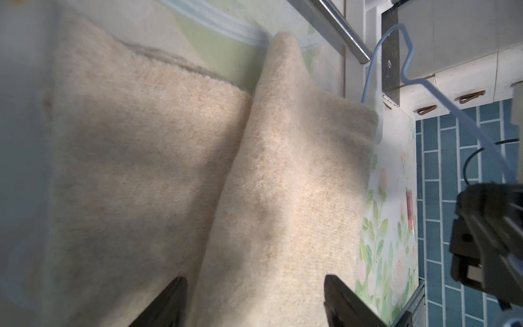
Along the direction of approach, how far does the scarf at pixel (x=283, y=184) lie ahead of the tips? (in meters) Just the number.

0.049

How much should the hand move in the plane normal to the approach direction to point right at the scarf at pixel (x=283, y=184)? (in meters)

right: 0.019, up: 0.025

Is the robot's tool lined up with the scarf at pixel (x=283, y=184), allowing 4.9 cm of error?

Yep.

